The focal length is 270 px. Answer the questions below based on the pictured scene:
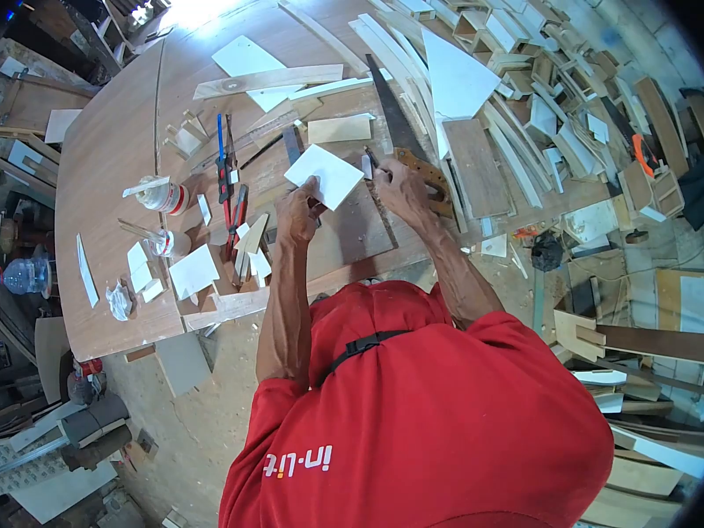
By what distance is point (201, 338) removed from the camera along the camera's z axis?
4.496 ft

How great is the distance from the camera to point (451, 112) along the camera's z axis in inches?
19.98

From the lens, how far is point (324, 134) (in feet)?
1.797

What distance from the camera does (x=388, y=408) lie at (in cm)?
20.9

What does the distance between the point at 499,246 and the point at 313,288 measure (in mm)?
1074

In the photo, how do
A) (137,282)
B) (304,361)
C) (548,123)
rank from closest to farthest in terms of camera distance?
1. (304,361)
2. (548,123)
3. (137,282)

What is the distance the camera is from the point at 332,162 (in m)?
0.448

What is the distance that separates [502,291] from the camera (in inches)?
50.51

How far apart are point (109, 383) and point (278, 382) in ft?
7.952

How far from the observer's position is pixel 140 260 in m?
0.542

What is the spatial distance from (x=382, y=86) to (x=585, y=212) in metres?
0.623

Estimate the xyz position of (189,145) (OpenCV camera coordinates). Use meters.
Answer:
(-0.425, -0.320, 0.576)

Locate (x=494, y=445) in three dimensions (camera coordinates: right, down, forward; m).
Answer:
(0.108, 0.132, 0.146)

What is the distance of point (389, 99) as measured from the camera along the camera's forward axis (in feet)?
1.771

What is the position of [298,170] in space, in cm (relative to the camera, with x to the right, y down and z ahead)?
(-9.6, -17.0, 46.6)

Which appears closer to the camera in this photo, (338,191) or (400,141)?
(338,191)

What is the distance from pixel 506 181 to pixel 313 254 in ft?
1.527

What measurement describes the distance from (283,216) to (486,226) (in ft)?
1.366

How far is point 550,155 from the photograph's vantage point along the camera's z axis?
19.10 inches

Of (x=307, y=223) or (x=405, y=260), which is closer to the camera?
(x=307, y=223)

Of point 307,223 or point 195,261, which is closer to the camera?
point 307,223

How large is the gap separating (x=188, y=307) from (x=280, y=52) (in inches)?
27.79

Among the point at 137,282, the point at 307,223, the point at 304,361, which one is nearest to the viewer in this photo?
the point at 304,361
